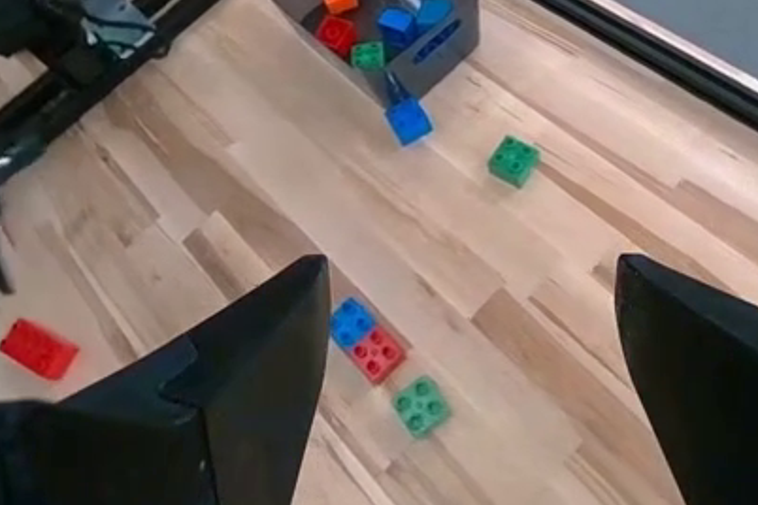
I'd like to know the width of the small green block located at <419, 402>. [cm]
3.3 cm
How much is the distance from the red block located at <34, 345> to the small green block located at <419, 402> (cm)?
35.3 cm
